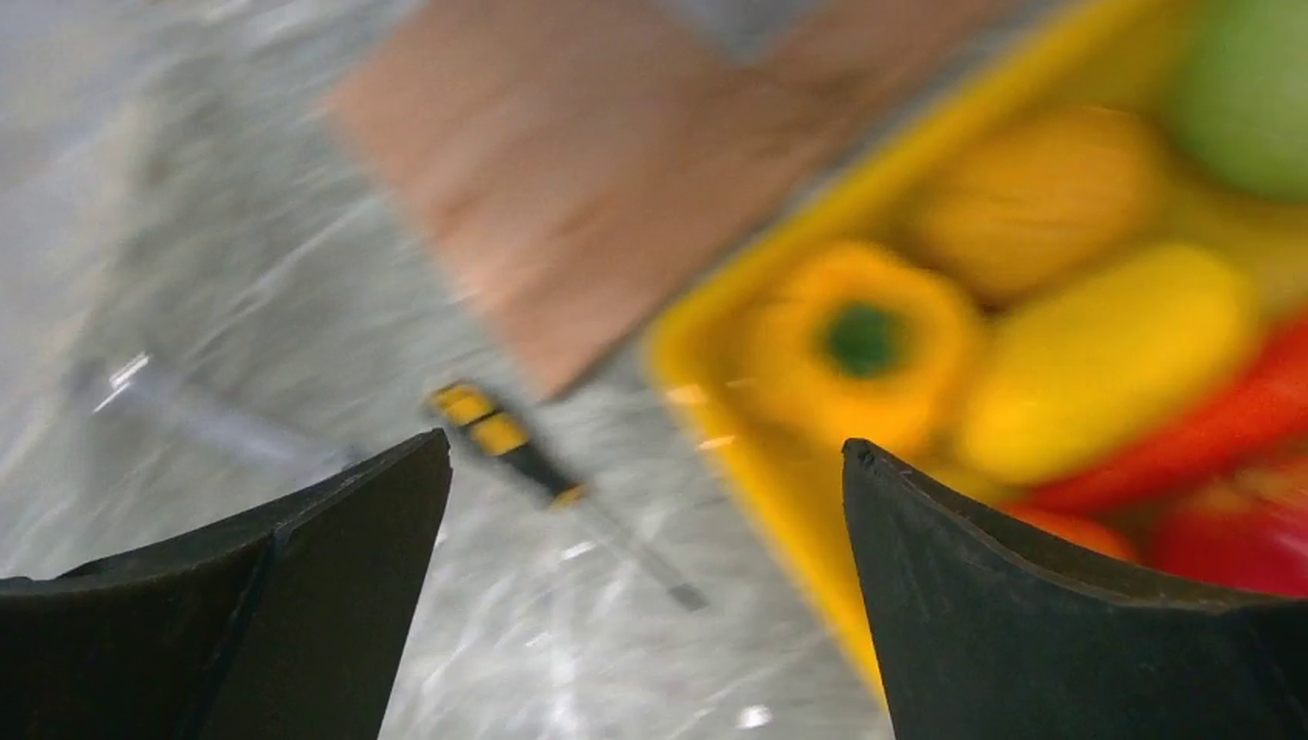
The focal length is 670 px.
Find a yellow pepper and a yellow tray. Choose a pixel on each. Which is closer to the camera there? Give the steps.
Yellow pepper: pixel (864, 332), depth: about 22.2 cm
Yellow tray: pixel (1102, 57), depth: about 24.6 cm
Depths: 22.2 < 24.6
Answer: yellow pepper
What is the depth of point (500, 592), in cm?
32.2
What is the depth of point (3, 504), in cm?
40.6
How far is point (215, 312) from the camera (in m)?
0.387
